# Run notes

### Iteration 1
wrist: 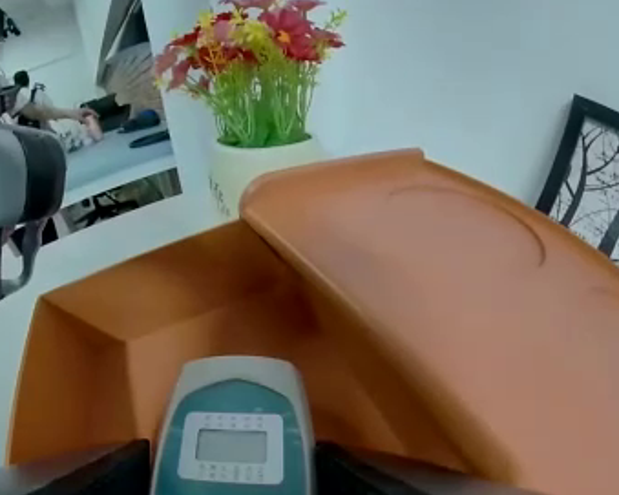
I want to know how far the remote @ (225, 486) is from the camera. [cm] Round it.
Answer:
Roughly 6 centimetres from the viewpoint.
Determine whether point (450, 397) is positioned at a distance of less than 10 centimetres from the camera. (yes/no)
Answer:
yes
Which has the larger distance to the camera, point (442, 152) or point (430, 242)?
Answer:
It would be point (442, 152).

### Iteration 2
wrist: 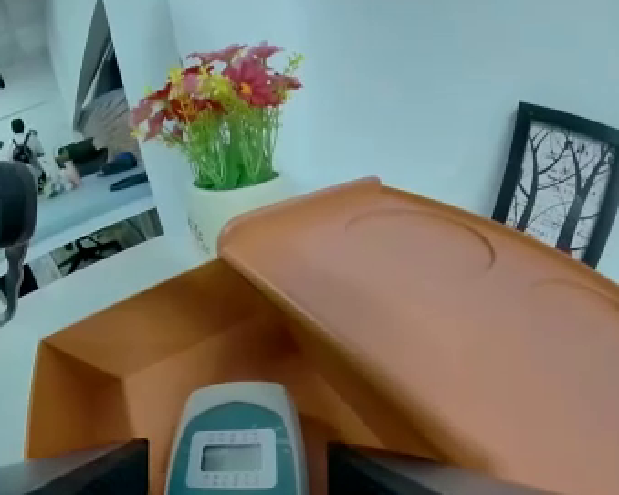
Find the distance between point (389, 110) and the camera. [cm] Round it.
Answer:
36 centimetres or so.
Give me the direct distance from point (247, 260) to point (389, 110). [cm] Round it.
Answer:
I get 32 centimetres.
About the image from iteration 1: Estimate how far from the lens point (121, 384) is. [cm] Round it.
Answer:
Depth: 11 centimetres.
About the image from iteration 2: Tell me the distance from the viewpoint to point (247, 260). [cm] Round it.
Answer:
It's roughly 14 centimetres from the lens.
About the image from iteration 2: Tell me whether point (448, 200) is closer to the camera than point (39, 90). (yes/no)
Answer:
yes
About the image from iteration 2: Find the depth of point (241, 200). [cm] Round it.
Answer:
Looks like 23 centimetres.
